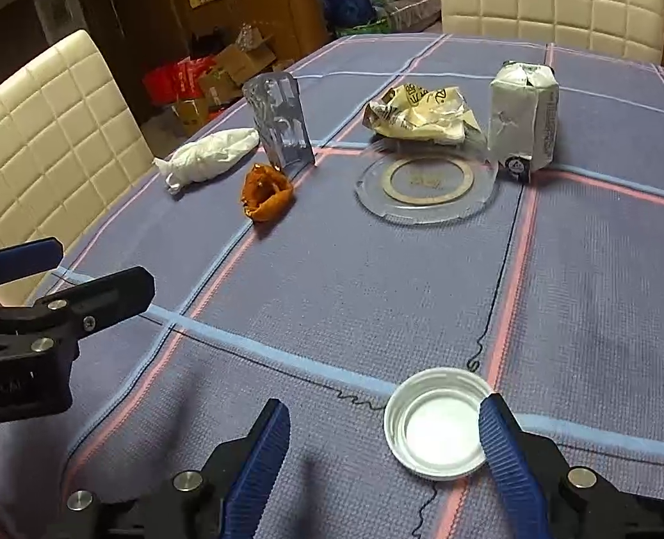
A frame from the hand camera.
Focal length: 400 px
How far is point (x=183, y=418) from me, looking through this camera, in centimetres? Number only. -> 15.5
How far is point (x=267, y=368) from me, looking through this camera, in centimetres? Number only. -> 16.3
How far is point (x=264, y=162) from me, looking through this camera, in centimetres? Number only. -> 29.3
